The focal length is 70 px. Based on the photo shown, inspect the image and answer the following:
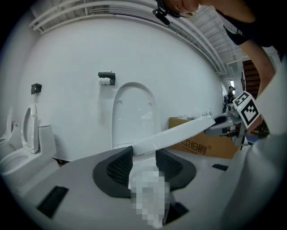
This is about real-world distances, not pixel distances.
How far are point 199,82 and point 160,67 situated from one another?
43.11 inches

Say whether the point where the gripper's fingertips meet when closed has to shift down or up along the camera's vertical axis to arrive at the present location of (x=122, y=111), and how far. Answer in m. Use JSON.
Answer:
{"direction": "up", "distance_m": 0.079}

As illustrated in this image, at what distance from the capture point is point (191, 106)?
1110 mm

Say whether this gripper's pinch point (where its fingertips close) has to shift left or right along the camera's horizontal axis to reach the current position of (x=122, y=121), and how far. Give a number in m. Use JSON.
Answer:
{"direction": "left", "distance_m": 0.163}

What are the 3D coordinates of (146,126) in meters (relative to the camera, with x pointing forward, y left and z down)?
(0.546, -0.019, 0.092)

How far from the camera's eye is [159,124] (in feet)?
1.73

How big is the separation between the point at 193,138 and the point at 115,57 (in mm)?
1230

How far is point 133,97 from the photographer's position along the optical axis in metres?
0.54

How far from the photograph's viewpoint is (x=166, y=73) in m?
0.88

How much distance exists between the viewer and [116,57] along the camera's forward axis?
2.076 feet

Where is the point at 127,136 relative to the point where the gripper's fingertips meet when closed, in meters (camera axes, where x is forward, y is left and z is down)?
(0.367, 0.128, 0.102)

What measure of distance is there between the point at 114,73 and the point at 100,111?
40.5 cm

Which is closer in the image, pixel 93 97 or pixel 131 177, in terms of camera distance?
pixel 131 177

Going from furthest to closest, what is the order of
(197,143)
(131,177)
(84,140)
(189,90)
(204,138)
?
1. (189,90)
2. (84,140)
3. (197,143)
4. (204,138)
5. (131,177)

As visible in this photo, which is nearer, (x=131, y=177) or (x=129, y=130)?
(x=131, y=177)

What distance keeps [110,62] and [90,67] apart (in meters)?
0.24

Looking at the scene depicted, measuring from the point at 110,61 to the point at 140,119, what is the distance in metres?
0.74

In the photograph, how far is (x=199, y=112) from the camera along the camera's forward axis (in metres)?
1.24

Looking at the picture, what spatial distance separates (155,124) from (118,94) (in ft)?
1.22

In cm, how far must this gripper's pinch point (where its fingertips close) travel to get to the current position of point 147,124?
44.4

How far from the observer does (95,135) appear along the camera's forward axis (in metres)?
0.62

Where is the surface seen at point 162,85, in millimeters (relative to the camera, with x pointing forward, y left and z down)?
(863, -258, -403)

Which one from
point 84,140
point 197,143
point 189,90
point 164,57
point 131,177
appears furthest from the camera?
point 189,90

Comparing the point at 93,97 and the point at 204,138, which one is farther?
the point at 93,97

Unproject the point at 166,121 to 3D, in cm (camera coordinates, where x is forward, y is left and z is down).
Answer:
(90.9, -30.5, 9.4)

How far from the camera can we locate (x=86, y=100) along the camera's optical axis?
0.57 metres

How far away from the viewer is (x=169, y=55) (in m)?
0.89
